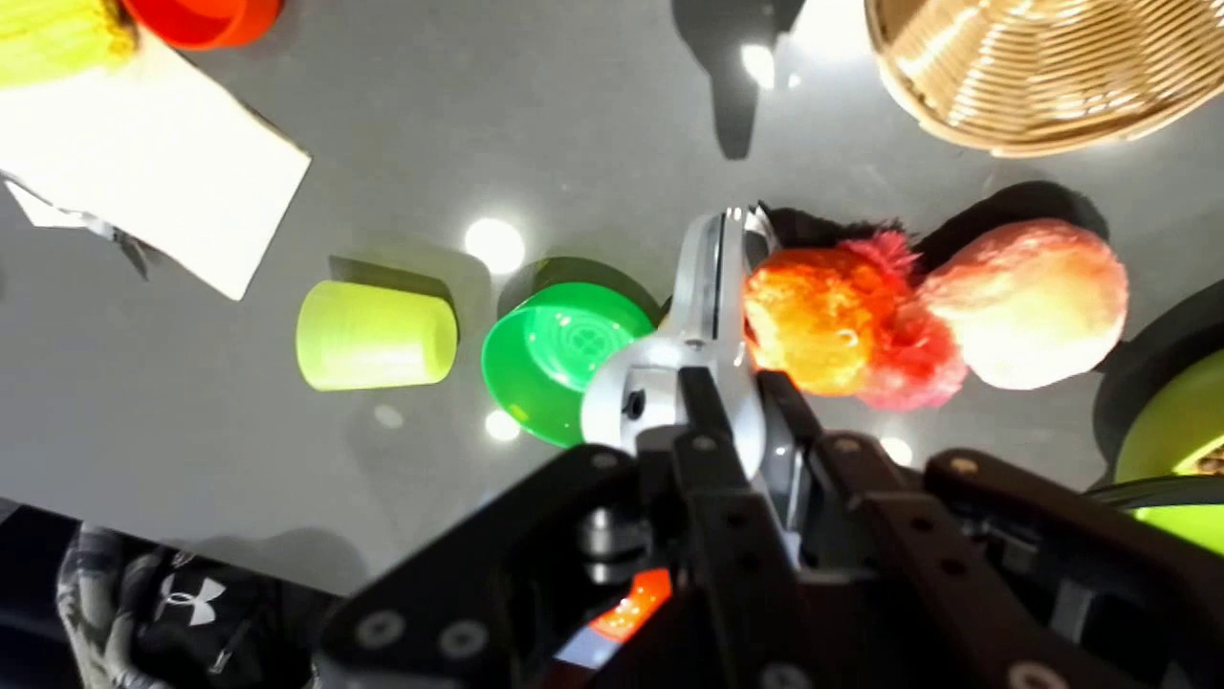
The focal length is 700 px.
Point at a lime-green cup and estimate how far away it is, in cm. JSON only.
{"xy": [376, 333], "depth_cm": 44.8}
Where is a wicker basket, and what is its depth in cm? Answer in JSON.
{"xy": [1030, 77], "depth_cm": 29.7}
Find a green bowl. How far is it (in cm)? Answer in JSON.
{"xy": [533, 386], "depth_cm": 49.2}
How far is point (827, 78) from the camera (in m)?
0.340
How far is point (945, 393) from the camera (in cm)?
33.9
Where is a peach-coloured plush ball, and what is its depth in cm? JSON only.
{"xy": [1026, 293], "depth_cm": 31.7}
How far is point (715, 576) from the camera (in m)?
0.087
